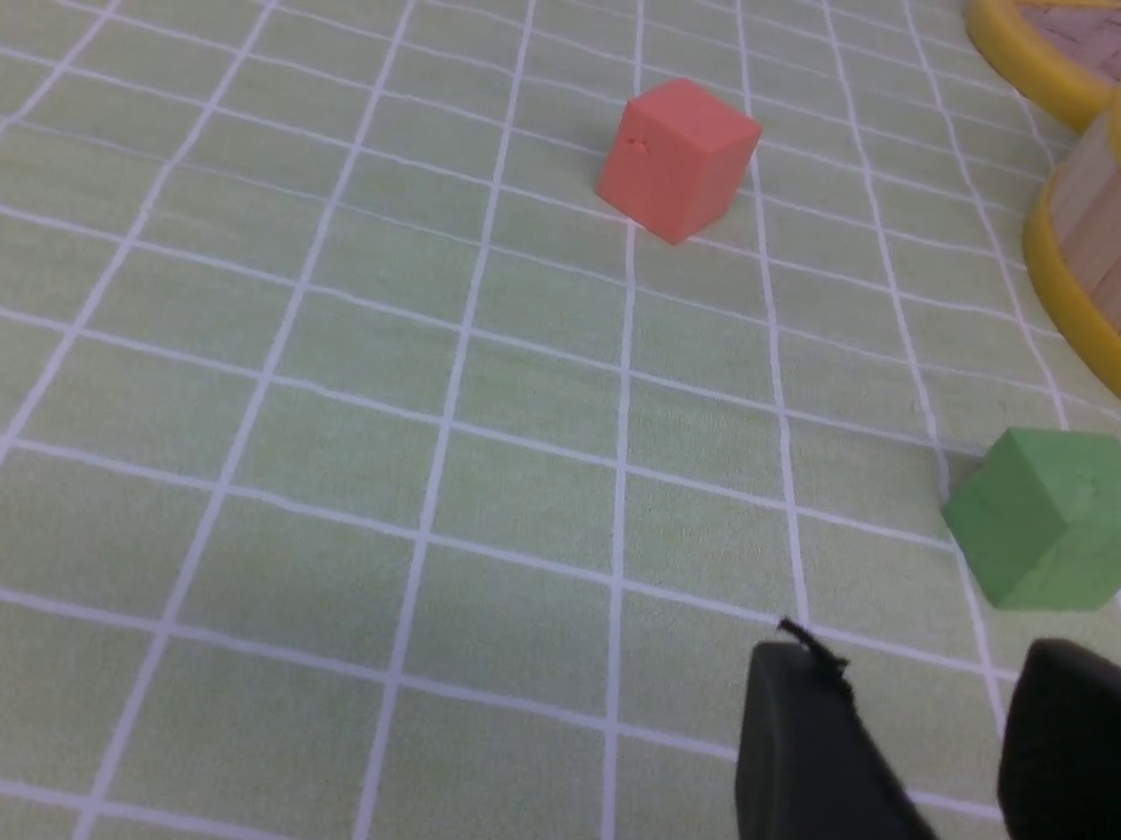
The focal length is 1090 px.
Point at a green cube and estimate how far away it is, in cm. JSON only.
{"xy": [1061, 519], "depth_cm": 26.8}
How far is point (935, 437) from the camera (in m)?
0.333
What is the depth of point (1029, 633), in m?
0.283
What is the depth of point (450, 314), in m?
0.314
